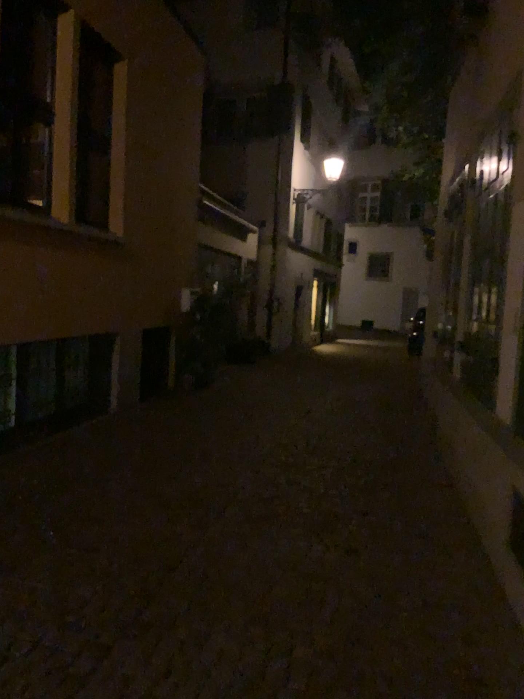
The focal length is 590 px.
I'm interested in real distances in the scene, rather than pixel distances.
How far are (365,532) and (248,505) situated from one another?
905mm

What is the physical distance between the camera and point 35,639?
2.61 m

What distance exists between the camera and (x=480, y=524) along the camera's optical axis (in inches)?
145

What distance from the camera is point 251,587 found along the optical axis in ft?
10.5

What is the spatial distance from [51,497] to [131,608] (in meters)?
1.50

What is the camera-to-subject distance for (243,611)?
2945 millimetres

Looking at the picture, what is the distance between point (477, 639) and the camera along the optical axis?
2744 mm

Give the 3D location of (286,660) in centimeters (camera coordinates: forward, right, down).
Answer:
(257, 11, 140)

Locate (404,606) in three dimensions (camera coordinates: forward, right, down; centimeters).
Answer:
(302, 74, 136)

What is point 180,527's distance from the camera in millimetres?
3898

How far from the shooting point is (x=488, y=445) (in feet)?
12.9

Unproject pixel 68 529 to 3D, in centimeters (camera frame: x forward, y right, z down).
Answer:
(369, -121, 118)

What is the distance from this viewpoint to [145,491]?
4.47m

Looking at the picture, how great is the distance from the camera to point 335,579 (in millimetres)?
3297
